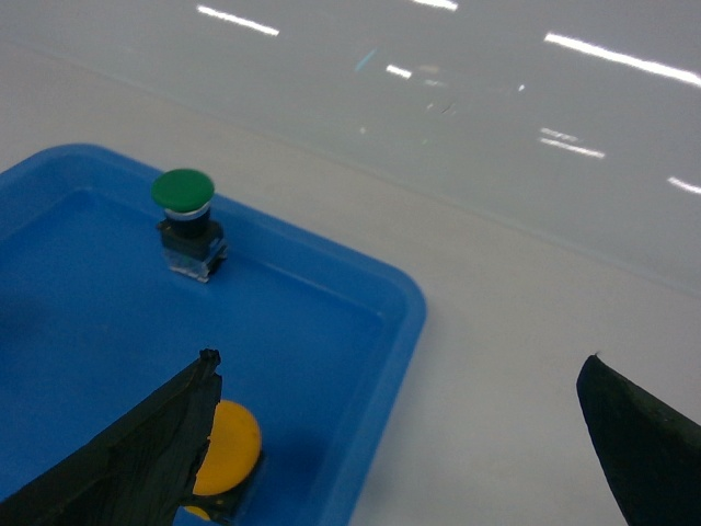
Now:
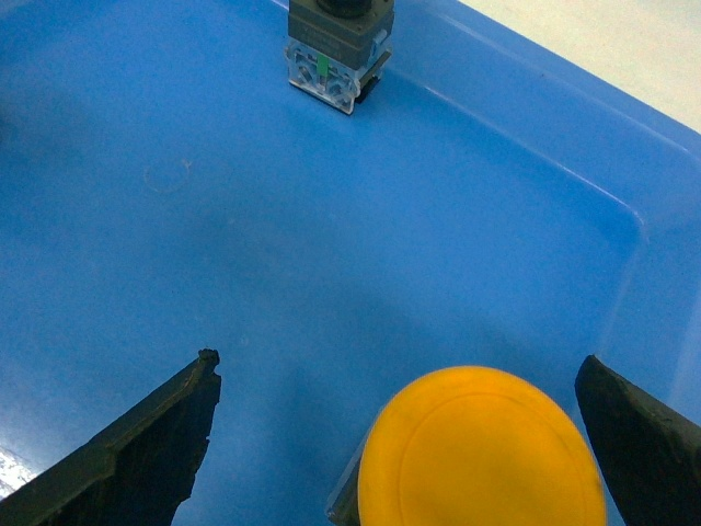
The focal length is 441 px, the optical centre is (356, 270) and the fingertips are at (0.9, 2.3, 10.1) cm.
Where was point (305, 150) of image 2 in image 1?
[178, 307]
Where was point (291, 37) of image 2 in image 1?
[165, 248]
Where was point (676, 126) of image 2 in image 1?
[378, 263]
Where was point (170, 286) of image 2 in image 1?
[103, 402]
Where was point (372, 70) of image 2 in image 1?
[216, 257]
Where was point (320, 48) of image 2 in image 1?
[181, 252]
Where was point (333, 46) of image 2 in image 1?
[188, 251]
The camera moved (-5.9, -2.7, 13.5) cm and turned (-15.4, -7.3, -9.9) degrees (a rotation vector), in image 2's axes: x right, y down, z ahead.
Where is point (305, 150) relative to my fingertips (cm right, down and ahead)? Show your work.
In image 1: (178, 307)
Lens distortion: small
With the camera's turn undone = (178, 307) rotated by (15.4, 7.3, 9.9) degrees = (244, 163)
Disparity in x = 244 - 305 = -61 px
Pixels from centre = 244 - 356 = -112 px
Depth = (focal length * move right - pixels from centre * move ahead) / disparity = (441 * (-5.9) - (-112) * 13.5) / (-61) = (-2601.9 - (-1512)) / (-61) = -1089.9 / (-61) = 17.9 cm
Right of the camera = (x - centre x) * depth / focal length = (305 - 356) * 17.9 / 441 = -2.1 cm
Down from the camera = (y - centre y) * depth / focal length = (150 - 270) * 17.9 / 441 = -4.9 cm
Offset = (right, down, depth) - fingertips = (-2.1, -4.9, 17.9) - (0.9, 2.3, 10.1) = (-3.0, -7.2, 7.8) cm
Would the fingertips close on that exact spot? no
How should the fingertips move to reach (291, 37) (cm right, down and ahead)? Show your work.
In image 1: (165, 248)
Lens distortion: small
With the camera's turn undone = (165, 248) rotated by (15.4, 7.3, 9.9) degrees = (236, 100)
Disparity in y = 100 - 37 = 63 px
Pixels from centre = 100 - 270 = -170 px
Depth = (focal length * move down - pixels from centre * move ahead) / disparity = (441 * (-2.7) - (-170) * 13.5) / 63 = (-1190.7 - (-2295)) / 63 = 1104.3 / 63 = 17.5 cm
Right of the camera = (x - centre x) * depth / focal length = (291 - 356) * 17.5 / 441 = -2.6 cm
Down from the camera = (y - centre y) * depth / focal length = (37 - 270) * 17.5 / 441 = -9.2 cm
Offset = (right, down, depth) - fingertips = (-2.6, -9.2, 17.5) - (0.9, 2.3, 10.1) = (-3.5, -11.5, 7.4) cm
Would the fingertips close on that exact spot? no
